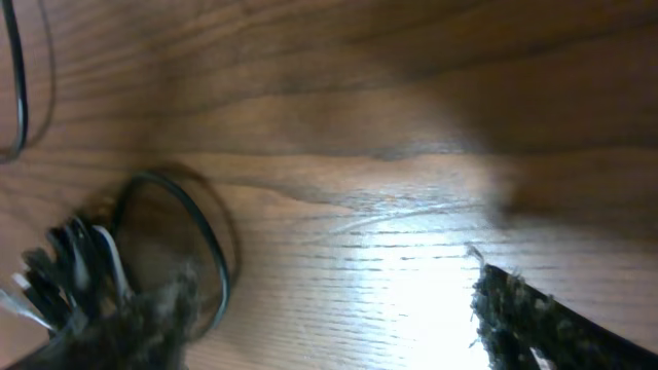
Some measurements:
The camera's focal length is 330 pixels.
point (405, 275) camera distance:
13.2 cm
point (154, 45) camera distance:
15.3 cm
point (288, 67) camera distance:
12.8 cm
